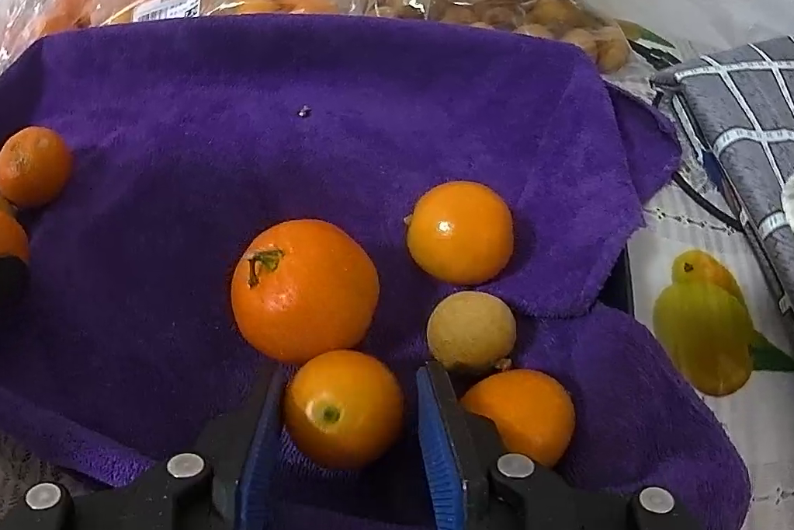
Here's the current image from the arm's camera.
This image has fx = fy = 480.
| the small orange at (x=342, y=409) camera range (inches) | 4.0 |
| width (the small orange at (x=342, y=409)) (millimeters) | 28 |
